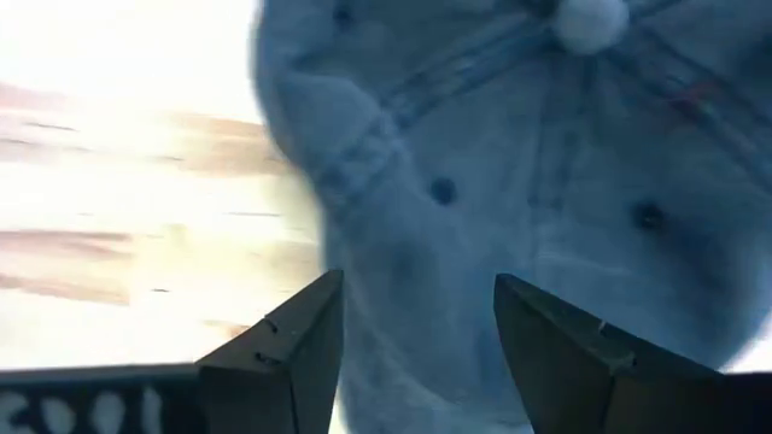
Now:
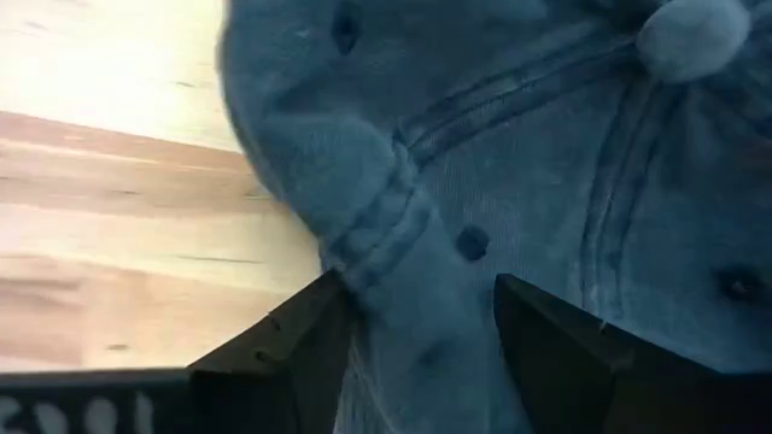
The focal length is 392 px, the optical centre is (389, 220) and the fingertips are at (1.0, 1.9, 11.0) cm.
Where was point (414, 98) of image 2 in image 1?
[394, 72]
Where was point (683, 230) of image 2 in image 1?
[605, 177]
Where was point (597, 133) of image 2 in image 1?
[536, 100]
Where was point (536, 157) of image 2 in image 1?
[491, 121]
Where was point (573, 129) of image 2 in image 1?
[518, 98]
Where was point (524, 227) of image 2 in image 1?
[484, 178]
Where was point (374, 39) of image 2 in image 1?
[365, 28]
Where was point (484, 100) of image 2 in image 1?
[448, 75]
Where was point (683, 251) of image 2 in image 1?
[606, 193]
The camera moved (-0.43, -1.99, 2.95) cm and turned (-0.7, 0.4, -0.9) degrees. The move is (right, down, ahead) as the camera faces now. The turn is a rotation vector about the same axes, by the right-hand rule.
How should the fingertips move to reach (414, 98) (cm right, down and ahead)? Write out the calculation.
Match in image 1: (394, 72)
Lens distortion: small
Without the rotation = (394, 72) rotated by (0.7, -0.4, 0.9) degrees = (394, 67)
Disparity in y = 67 - 98 = -31 px
Pixels from centre = 67 - 220 = -153 px
Depth = (focal length × move down - pixels from centre × move ahead) / disparity = (392 × (-1.99) - (-153) × 2.95) / (-31) = (-780.08 - (-451.35)) / (-31) = -328.73 / (-31) = 10.6 cm
Right of the camera = (x - centre x) × depth / focal length = (414 - 389) × 10.6 / 392 = 0.7 cm
Down from the camera = (y - centre y) × depth / focal length = (98 - 220) × 10.6 / 392 = -3.3 cm
Offset = (right, down, depth) - fingertips = (0.7, -3.3, 10.6) - (1.0, 1.9, 11.0) = (-0.3, -5.2, -0.4) cm
Between the fingers? no
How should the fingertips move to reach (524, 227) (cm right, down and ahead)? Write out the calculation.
Match in image 1: (484, 178)
Lens distortion: small
Without the rotation = (484, 178) rotated by (0.7, -0.4, 0.9) degrees = (482, 175)
Disparity in y = 175 - 227 = -52 px
Pixels from centre = 175 - 220 = -45 px
Depth = (focal length × move down - pixels from centre × move ahead) / disparity = (392 × (-1.99) - (-45) × 2.95) / (-52) = (-780.08 - (-132.75)) / (-52) = -647.33 / (-52) = 12.4 cm
Right of the camera = (x - centre x) × depth / focal length = (524 - 389) × 12.4 / 392 = 4.3 cm
Down from the camera = (y - centre y) × depth / focal length = (227 - 220) × 12.4 / 392 = 0.2 cm
Offset = (right, down, depth) - fingertips = (4.3, 0.2, 12.4) - (1.0, 1.9, 11.0) = (3.3, -1.7, 1.4) cm
Between the fingers? no
